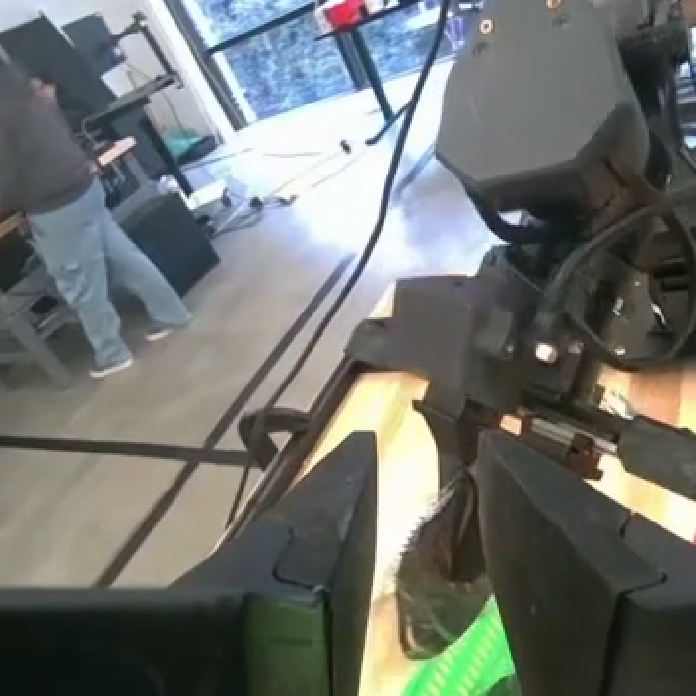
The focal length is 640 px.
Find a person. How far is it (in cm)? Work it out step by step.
Pixel: (38, 184)
Edges: (9, 212), (93, 161)
Apparent span = √((93 − 9)² + (212 − 161)²) = 98 px
Physical span ≈ 43.7 cm
Distance from the camera = focal length × physical span ÷ apparent span = 640 × 43.7 ÷ 98 = 285.4 cm
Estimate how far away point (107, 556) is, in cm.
212.3
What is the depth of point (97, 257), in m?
3.03
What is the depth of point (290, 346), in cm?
278.8
